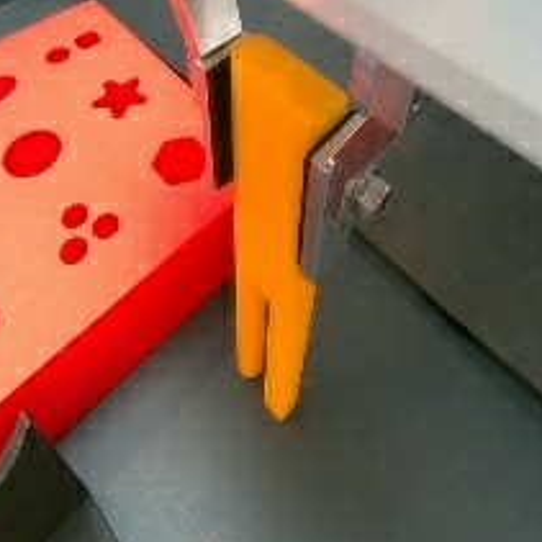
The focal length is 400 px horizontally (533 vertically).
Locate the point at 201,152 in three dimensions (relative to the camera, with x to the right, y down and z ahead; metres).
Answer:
(-0.046, -0.058, 0.263)

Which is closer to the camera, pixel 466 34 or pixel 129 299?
pixel 466 34

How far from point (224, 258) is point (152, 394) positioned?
77 mm

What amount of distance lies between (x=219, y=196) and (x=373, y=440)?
13.7 cm

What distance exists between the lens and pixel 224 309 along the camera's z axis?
26.1 cm

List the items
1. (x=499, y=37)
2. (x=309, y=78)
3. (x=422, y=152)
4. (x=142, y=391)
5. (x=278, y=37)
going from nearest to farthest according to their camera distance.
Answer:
(x=499, y=37) < (x=309, y=78) < (x=142, y=391) < (x=422, y=152) < (x=278, y=37)

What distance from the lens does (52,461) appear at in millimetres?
161

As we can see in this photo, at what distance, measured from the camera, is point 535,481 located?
218 mm

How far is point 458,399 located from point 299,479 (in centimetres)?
10.3

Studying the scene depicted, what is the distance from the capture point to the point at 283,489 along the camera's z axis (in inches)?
8.24

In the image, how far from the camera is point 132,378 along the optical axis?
9.23 inches

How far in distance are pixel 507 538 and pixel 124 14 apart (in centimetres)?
45.6

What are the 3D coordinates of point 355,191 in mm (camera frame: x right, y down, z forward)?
(23, -16, 110)

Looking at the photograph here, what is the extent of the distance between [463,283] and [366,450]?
10.1cm

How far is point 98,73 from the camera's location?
0.294 m

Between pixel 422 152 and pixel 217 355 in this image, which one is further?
pixel 422 152

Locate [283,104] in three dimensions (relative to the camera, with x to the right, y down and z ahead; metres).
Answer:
(0.004, -0.036, 0.118)

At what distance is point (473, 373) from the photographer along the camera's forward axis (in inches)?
9.73

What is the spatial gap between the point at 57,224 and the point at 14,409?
0.263 feet

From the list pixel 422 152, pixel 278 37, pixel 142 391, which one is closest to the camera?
pixel 142 391

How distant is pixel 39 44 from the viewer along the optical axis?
12.19 inches

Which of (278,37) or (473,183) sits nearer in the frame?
(473,183)

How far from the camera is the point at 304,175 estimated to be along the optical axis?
124 millimetres
